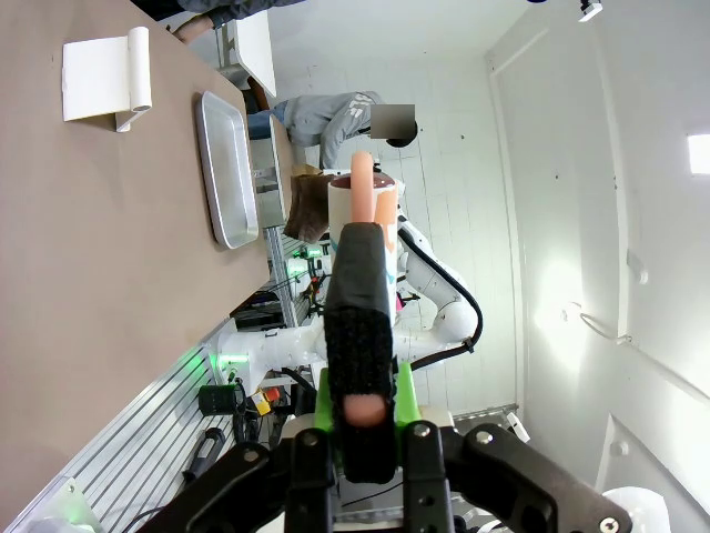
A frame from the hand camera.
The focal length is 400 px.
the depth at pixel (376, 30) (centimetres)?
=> 299.8
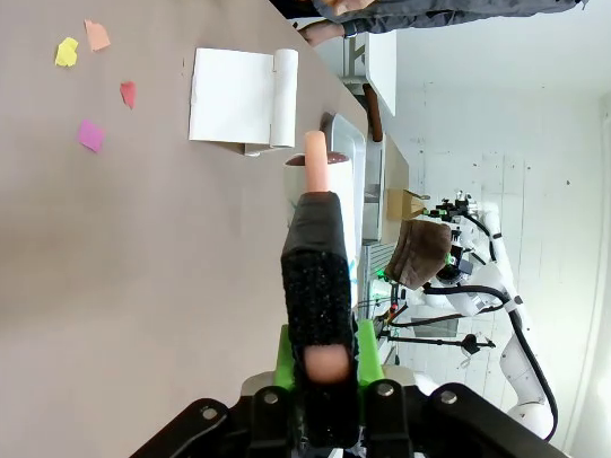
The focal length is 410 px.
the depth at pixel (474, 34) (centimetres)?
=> 271.4
